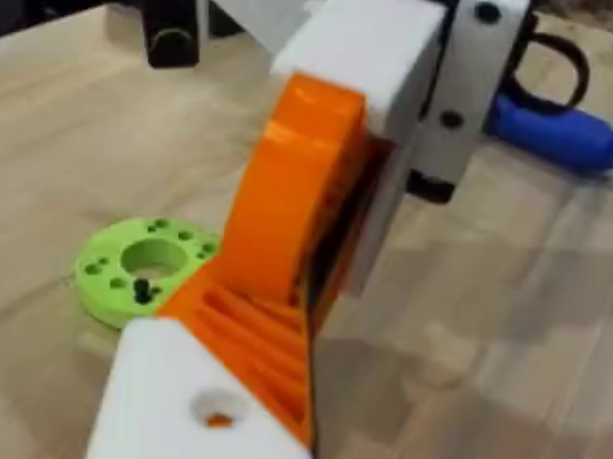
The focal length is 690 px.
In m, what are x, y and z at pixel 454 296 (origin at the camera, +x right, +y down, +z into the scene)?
(0.094, 0.043, 0.440)

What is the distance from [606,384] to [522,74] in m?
0.444

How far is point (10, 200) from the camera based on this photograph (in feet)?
1.553

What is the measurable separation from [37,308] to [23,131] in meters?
0.207

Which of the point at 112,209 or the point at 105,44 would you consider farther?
the point at 105,44

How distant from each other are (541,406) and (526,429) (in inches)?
0.79

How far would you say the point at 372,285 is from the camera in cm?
44.1

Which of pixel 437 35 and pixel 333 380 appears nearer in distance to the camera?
pixel 437 35

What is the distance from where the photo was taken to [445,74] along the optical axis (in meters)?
0.209

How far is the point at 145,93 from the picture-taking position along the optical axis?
61.8 centimetres

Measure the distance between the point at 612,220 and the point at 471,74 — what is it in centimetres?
37.7

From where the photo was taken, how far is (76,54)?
668 mm

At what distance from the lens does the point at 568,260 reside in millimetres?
485

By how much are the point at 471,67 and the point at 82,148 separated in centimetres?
39.7

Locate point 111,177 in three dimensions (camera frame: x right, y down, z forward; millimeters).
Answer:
(-143, -38, 507)

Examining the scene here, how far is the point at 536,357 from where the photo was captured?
0.404 m

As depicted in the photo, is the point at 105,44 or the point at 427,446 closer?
the point at 427,446

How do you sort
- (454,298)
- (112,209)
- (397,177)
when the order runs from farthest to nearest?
1. (112,209)
2. (454,298)
3. (397,177)

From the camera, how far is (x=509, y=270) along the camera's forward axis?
470mm

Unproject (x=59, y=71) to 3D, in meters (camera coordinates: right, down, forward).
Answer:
(-0.226, -0.145, 0.638)

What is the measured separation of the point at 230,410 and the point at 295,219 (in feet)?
0.121

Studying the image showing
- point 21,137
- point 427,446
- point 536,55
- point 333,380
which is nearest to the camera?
point 427,446

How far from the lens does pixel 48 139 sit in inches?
21.24
